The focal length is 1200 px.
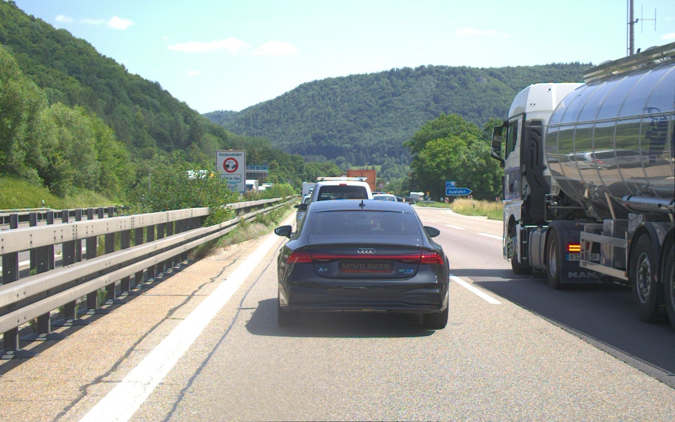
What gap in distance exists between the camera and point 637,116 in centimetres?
1542

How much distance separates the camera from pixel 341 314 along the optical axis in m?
12.0

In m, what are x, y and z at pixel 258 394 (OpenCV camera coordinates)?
(-0.58, 1.40, 9.04)

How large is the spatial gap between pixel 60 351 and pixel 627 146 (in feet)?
27.0

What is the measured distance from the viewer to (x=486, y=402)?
8.76 m

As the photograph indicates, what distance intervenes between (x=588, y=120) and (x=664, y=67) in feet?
6.89

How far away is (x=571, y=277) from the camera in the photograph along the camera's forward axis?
61.4 ft

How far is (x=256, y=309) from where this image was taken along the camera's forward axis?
50.4 feet

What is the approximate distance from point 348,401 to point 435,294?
3.61m

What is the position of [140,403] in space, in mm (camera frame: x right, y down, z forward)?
(-1392, 1396, 8610)

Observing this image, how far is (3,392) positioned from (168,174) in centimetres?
2027

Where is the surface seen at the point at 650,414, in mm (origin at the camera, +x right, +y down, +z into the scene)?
(2185, 1432, 8354)

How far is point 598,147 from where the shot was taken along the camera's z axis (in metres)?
17.5

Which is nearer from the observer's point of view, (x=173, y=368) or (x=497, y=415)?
(x=497, y=415)

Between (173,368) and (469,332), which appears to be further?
(469,332)

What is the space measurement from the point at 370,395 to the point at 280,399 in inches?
27.2

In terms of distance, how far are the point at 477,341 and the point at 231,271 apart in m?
11.0

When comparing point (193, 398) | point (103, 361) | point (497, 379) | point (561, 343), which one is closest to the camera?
point (193, 398)

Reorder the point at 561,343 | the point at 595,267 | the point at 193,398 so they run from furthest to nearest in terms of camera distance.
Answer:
the point at 595,267 → the point at 561,343 → the point at 193,398

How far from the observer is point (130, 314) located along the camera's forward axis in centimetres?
1458

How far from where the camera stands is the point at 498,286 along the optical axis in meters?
19.8

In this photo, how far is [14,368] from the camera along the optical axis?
10.1m

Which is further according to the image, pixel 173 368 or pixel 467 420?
pixel 173 368
